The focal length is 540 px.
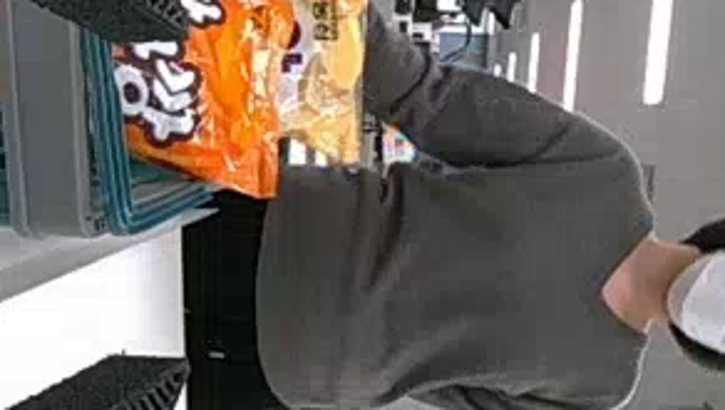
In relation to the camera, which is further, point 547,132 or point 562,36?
point 562,36

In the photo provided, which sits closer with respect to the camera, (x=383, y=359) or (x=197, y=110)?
(x=197, y=110)

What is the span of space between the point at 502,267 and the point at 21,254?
536mm

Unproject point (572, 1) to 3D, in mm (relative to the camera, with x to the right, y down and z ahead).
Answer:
(2497, -2426, 6232)

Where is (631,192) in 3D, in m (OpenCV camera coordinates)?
(0.382, -0.017, 0.742)

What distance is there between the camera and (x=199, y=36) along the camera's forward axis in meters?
0.32

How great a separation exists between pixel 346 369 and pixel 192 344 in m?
0.22

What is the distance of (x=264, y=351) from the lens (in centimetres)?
74.0

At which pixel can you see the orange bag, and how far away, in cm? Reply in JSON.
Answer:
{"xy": [222, 90], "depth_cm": 32.8}

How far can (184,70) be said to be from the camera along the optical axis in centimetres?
31.1

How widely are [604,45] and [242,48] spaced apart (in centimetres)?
548.8

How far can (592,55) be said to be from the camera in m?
5.38

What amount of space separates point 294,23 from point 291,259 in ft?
1.28

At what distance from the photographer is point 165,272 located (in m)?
0.62

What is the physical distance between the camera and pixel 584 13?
5714 millimetres

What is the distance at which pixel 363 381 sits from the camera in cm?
74.1

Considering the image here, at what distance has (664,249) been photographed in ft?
2.44

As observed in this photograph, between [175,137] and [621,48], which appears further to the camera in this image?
[621,48]
